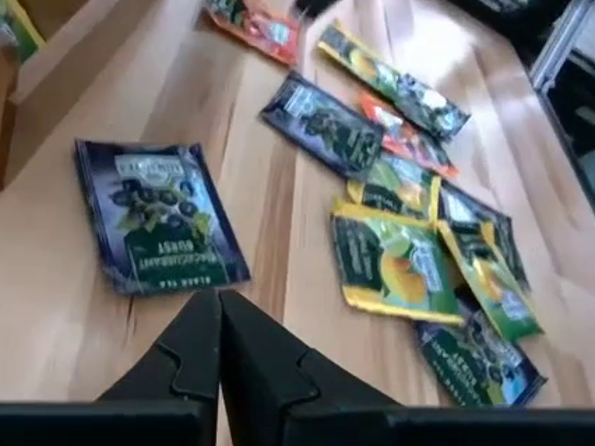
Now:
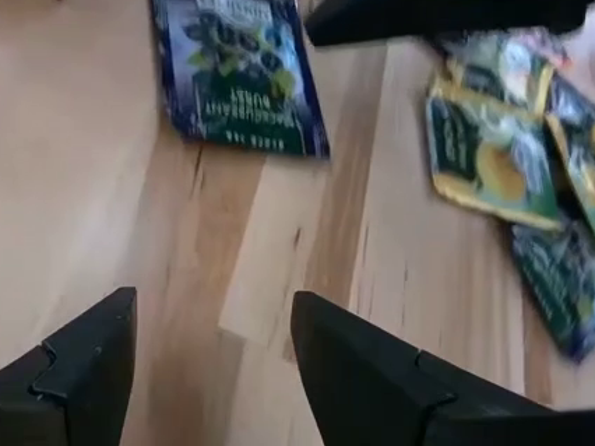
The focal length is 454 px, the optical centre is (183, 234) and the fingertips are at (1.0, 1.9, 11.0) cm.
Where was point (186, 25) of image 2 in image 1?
[112, 194]
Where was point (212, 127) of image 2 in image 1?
[148, 281]
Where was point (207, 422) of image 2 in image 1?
out of view
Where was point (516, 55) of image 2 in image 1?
[406, 171]
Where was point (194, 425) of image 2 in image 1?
out of view
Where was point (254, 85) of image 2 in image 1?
[177, 234]
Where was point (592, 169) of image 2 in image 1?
[484, 263]
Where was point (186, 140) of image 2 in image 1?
[122, 294]
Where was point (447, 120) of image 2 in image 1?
[351, 238]
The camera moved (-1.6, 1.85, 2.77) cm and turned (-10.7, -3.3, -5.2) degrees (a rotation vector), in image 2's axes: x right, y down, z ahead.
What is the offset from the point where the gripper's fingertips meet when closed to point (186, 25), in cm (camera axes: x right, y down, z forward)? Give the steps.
Same point in image 1: (112, 194)
Lens distortion: small
Corrected for the turn = (112, 194) rotated by (10.7, 3.3, 5.2) degrees = (144, 101)
Parallax in y = 101 - 25 = 76 px
Pixels from centre = 101 - 234 = -133 px
Depth = (focal length * move down - pixels from centre * move ahead) / parallax = (454 * 1.85 - (-133) * 2.77) / 76 = (839.9 - (-368.41)) / 76 = 1208.31 / 76 = 15.9 cm
Right of the camera = (x - centre x) * depth / focal length = (186 - 183) * 15.9 / 454 = 0.1 cm
Down from the camera = (y - centre y) * depth / focal length = (25 - 234) * 15.9 / 454 = -7.3 cm
Offset = (right, down, depth) - fingertips = (0.1, -7.3, 15.9) - (1.0, 1.9, 11.0) = (-0.9, -9.2, 4.9) cm
Between the fingers? no
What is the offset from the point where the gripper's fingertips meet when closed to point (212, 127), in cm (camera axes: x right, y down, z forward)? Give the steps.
Same point in image 1: (148, 281)
Lens distortion: small
Corrected for the turn = (148, 281) rotated by (10.7, 3.3, 5.2) degrees = (174, 194)
Parallax in y = 194 - 127 = 67 px
Pixels from centre = 194 - 234 = -40 px
Depth = (focal length * move down - pixels from centre * move ahead) / parallax = (454 * 1.85 - (-40) * 2.77) / 67 = (839.9 - (-110.8)) / 67 = 950.7 / 67 = 14.2 cm
Right of the camera = (x - centre x) * depth / focal length = (212 - 183) * 14.2 / 454 = 0.9 cm
Down from the camera = (y - centre y) * depth / focal length = (127 - 234) * 14.2 / 454 = -3.3 cm
Offset = (right, down, depth) - fingertips = (0.9, -3.3, 14.2) - (1.0, 1.9, 11.0) = (-0.1, -5.2, 3.2) cm
Between the fingers? no
